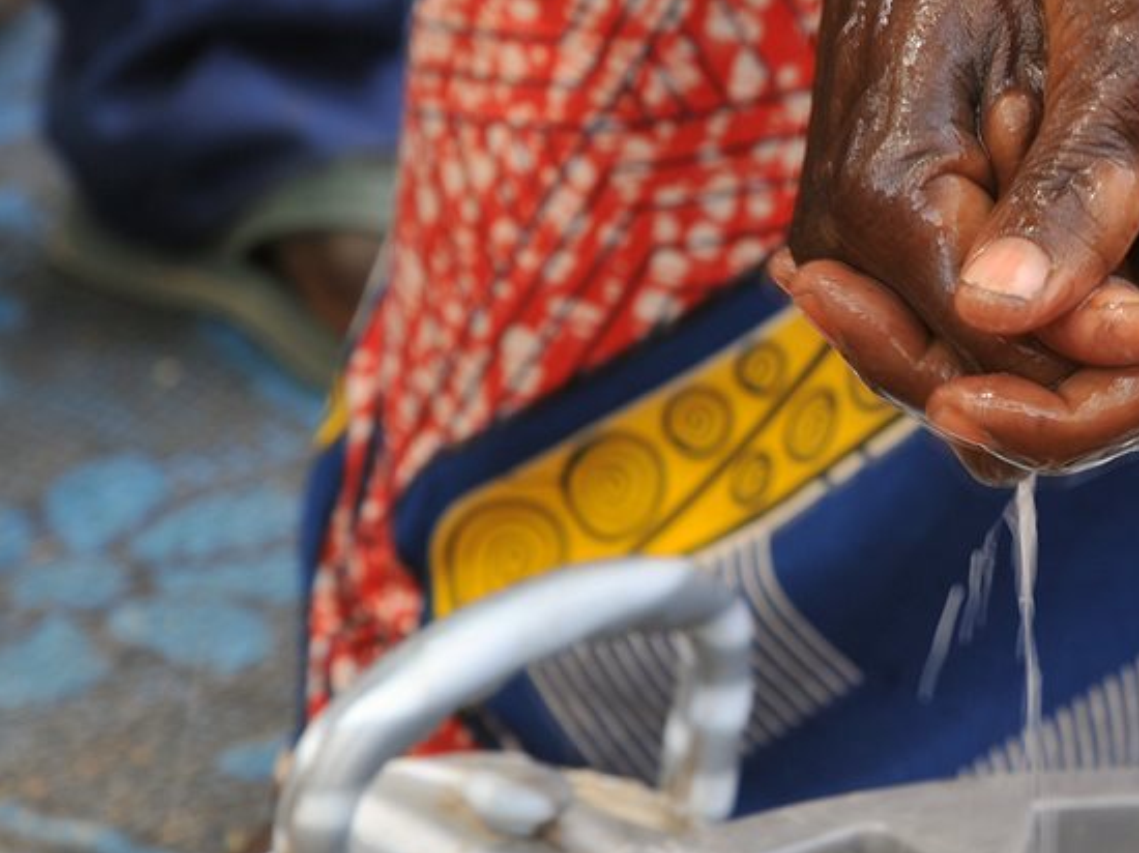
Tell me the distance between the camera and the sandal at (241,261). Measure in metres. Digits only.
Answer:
2.11
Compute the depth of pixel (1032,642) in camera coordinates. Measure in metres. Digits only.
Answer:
1.32
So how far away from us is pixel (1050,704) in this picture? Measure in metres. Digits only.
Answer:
1.37
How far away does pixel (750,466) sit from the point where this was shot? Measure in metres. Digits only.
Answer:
1.34
